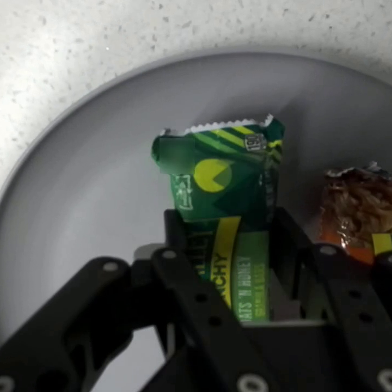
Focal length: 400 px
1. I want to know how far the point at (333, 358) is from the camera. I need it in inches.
3.5 inches.
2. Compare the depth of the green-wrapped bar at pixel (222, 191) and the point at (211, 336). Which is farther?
The green-wrapped bar at pixel (222, 191).
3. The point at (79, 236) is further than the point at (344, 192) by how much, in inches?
1.1 inches.
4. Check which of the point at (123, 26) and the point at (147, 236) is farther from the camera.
The point at (147, 236).
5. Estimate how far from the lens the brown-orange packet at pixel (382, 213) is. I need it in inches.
6.9 inches.
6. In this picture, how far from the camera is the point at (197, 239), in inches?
6.4 inches.
